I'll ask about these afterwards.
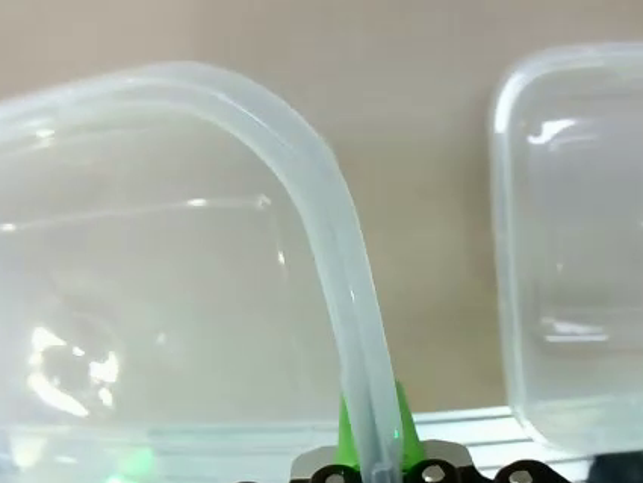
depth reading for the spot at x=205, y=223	370 mm.
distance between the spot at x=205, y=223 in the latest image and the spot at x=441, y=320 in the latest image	173 mm.
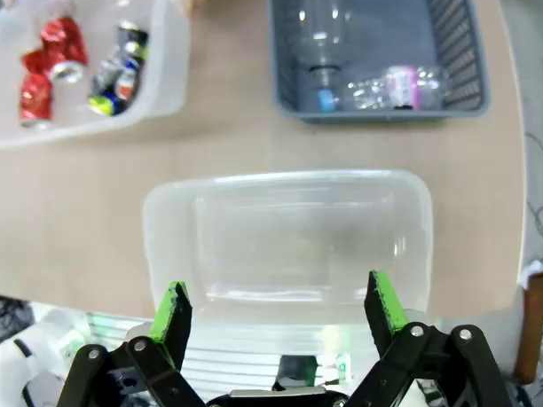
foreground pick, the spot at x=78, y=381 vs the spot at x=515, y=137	The spot at x=78, y=381.
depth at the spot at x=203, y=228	461 mm.
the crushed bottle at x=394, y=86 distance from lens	346 mm.
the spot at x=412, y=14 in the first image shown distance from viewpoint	331 mm.
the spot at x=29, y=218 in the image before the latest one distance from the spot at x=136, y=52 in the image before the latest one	158 mm.
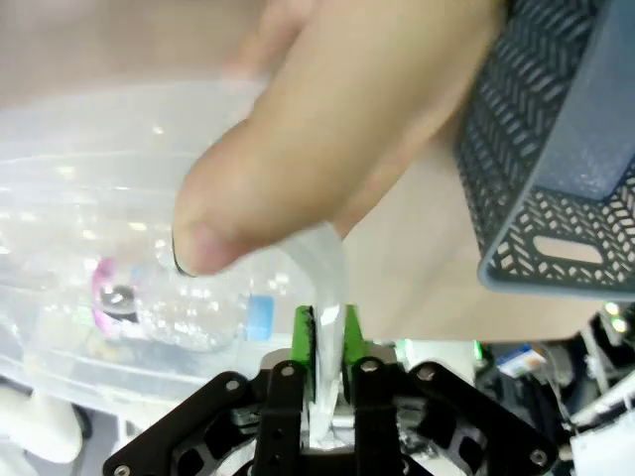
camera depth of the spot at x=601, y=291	227 mm.
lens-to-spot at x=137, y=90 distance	248 mm.
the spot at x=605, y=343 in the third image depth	1543 mm.
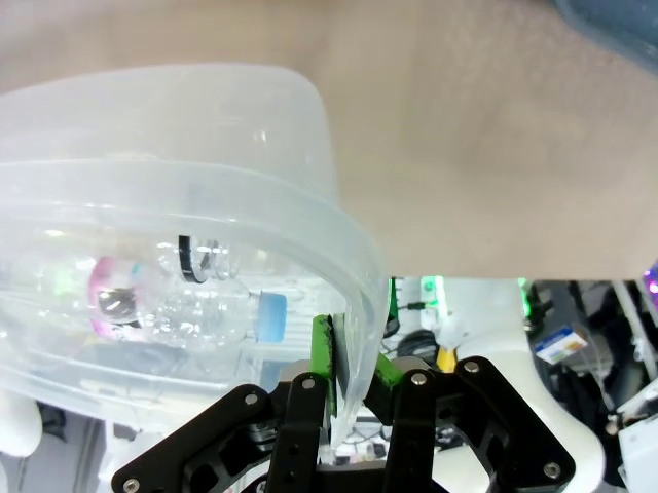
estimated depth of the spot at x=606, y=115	238 mm.
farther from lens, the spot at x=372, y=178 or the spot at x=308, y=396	The spot at x=372, y=178.
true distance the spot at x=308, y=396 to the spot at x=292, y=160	221 mm.
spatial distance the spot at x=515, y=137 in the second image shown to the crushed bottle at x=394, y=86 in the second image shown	218 mm.
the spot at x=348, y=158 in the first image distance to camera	354 mm.
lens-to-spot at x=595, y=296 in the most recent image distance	1839 mm.
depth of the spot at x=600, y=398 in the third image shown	1156 mm.
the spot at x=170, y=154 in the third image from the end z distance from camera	457 mm.
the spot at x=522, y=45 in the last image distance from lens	209 mm.
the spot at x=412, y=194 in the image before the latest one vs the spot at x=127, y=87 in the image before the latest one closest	The spot at x=127, y=87 in the image before the latest one.
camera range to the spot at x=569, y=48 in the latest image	203 mm.
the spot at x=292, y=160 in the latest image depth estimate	286 mm.
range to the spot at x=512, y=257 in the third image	243 mm.
